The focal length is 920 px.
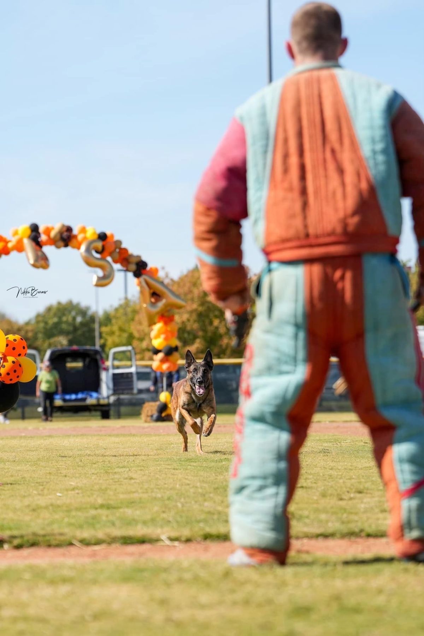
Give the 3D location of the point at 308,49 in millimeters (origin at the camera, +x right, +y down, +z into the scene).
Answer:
(444, -1233, 4242)

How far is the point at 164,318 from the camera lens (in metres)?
23.0

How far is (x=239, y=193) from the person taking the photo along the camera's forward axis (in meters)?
4.18

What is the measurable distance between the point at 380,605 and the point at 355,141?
1929 mm

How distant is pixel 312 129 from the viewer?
4004 millimetres

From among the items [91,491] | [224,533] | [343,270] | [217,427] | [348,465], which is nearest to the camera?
[343,270]

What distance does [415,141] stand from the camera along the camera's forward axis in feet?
13.3

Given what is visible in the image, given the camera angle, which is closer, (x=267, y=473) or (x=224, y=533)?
(x=267, y=473)

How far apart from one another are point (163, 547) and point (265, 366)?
1485mm

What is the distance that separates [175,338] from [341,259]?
1952 centimetres

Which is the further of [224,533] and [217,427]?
[217,427]

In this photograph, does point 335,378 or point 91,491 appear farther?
point 335,378

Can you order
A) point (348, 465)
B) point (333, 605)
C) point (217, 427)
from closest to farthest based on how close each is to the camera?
1. point (333, 605)
2. point (348, 465)
3. point (217, 427)

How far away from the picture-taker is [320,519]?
18.9 feet

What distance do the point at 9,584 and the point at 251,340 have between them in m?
1.44

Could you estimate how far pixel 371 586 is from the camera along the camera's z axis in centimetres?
343

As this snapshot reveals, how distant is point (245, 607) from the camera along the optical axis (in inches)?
123

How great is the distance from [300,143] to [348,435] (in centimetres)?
1183

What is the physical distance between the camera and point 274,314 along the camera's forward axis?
399 cm

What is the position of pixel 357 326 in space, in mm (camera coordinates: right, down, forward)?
(618, 35, 3936)

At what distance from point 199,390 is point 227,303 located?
7.91 metres

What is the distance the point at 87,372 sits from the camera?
32.3 metres

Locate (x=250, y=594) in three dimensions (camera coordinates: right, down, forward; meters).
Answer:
(0.14, 0.99, 3.30)
